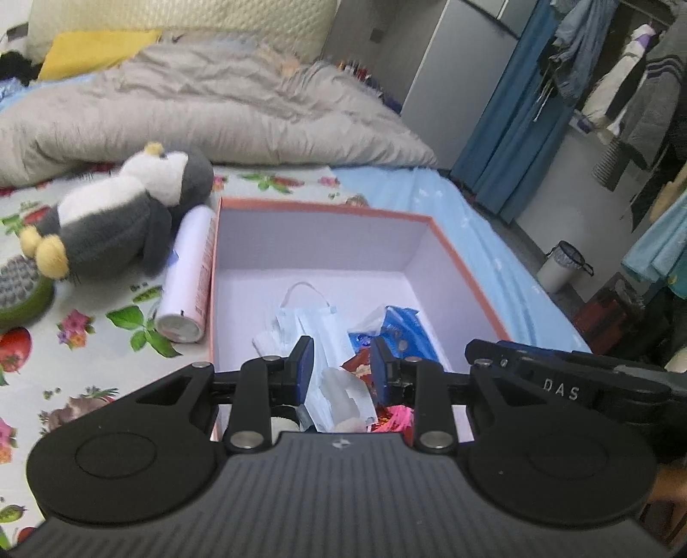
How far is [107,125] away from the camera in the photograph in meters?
0.455

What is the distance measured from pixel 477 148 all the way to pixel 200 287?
7.767 feet

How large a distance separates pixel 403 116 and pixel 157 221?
1782mm

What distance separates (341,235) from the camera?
17.77 inches

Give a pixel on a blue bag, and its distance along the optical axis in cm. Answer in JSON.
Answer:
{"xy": [404, 331], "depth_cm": 36.6}

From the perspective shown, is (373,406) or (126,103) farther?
(126,103)

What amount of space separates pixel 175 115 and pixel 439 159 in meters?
2.084

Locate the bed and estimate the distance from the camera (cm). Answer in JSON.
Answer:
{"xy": [387, 189], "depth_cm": 74.6}

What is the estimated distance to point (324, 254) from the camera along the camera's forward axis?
46.9 centimetres

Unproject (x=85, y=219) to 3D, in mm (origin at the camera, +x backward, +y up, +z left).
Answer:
(-278, 57, 295)

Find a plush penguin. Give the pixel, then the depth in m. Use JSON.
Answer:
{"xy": [116, 223], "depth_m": 0.304}

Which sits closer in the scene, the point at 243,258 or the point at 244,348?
the point at 244,348

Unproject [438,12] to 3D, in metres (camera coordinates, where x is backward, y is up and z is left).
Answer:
(-1.314, 1.446, -0.539)

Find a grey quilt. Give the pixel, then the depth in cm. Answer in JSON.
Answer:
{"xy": [193, 111], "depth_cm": 54.9}

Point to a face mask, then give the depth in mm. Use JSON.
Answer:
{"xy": [314, 317], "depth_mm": 411}

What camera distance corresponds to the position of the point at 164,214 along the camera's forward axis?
390mm

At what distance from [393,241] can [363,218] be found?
0.236ft

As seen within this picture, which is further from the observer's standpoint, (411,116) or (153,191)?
(411,116)

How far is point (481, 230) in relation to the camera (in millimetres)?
748

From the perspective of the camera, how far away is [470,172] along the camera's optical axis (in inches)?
89.73

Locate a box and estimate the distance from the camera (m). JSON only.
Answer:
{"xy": [326, 210], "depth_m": 0.418}

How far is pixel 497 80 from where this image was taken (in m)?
1.811

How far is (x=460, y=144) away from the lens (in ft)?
7.193
